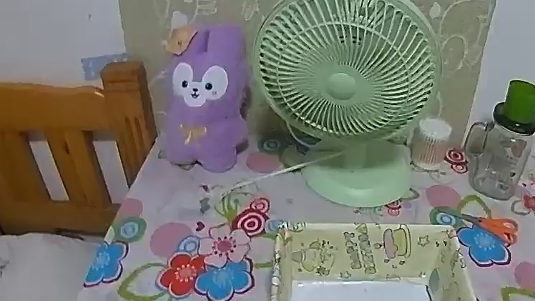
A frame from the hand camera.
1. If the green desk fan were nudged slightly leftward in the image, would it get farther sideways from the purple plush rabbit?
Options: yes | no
no
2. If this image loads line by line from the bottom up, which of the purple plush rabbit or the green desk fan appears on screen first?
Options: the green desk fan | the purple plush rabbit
the purple plush rabbit
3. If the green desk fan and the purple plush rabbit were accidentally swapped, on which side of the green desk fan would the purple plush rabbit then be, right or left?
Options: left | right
right
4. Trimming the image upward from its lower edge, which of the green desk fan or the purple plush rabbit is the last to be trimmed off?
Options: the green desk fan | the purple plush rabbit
the green desk fan
